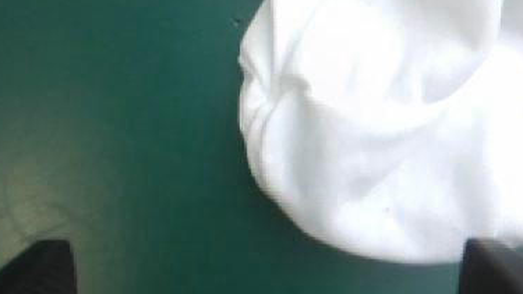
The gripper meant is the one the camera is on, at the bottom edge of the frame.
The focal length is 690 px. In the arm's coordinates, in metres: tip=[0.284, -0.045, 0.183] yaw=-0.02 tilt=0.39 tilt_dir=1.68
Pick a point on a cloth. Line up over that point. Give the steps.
Cloth: at (480, 50)
Going straight down, the gripper lands at: (285, 220)
Offset right in the picture: about 0.057 m
Offset up in the picture: about 0.047 m
Picture right, in the arm's axes = (cos(yaw), sin(yaw)) = (cos(-0.02), sin(-0.02)) = (1.000, -0.020)
Picture up, in the arm's axes = (-sin(yaw), cos(yaw)) = (0.020, 1.000)
Move = offset right * picture right + offset up * picture up = 0.057 * (1.000, -0.020) + 0.047 * (0.020, 1.000) = (0.058, 0.046) m
Goal = tip + move = (0.284, -0.045) + (0.058, 0.046) = (0.342, 0.001) m
Distance to move = sqrt(0.058^2 + 0.046^2) = 0.074 m
Lined up before moving (within 0.02 m)? 0.074 >= 0.02, so no
